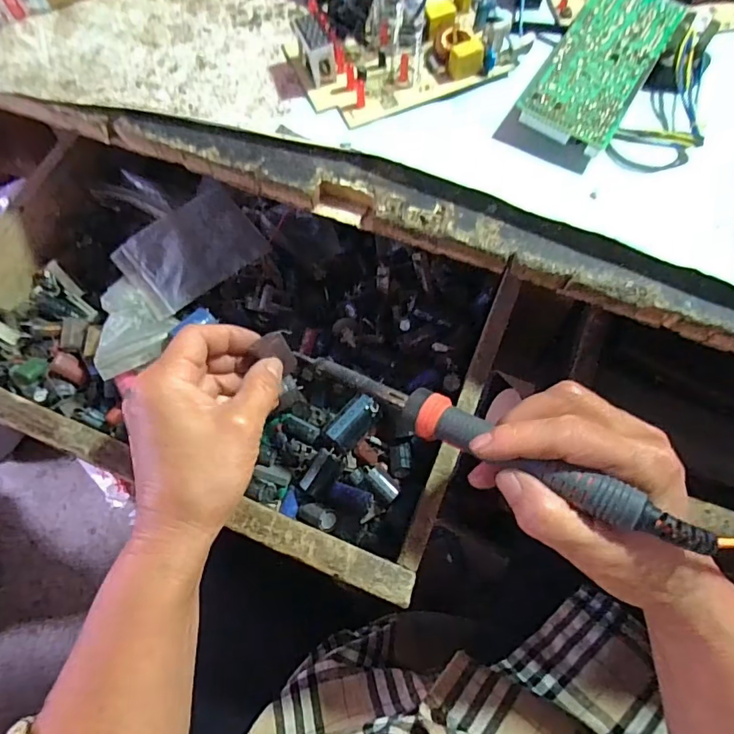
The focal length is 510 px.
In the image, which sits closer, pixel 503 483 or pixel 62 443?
pixel 503 483

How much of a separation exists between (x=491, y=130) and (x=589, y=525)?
0.225 m

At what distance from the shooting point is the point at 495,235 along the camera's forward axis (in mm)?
281

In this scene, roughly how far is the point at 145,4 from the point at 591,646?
0.608m

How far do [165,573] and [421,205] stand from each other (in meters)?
0.235

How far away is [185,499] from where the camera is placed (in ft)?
0.827

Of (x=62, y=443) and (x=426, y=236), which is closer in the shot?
(x=426, y=236)

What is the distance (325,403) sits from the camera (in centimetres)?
40.3

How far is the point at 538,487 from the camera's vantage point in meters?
0.240

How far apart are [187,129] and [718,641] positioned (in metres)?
0.397

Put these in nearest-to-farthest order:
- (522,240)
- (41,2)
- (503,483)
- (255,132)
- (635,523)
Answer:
(635,523) < (503,483) < (522,240) < (255,132) < (41,2)

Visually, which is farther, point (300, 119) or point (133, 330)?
point (133, 330)

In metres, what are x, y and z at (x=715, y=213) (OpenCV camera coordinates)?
(0.189, -0.084, 0.280)

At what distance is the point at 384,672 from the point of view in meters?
0.421

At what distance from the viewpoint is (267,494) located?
363mm

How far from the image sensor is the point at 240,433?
26.8 cm

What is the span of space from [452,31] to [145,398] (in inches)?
11.08

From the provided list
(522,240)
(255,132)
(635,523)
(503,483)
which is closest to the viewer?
(635,523)

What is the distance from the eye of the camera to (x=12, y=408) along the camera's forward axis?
328 mm

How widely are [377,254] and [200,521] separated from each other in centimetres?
26.1

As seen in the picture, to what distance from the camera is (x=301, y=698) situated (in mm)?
405

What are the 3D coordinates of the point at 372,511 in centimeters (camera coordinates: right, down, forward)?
(0.4, 10.6, 37.3)

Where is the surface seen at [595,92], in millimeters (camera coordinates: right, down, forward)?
(129, -156, 292)
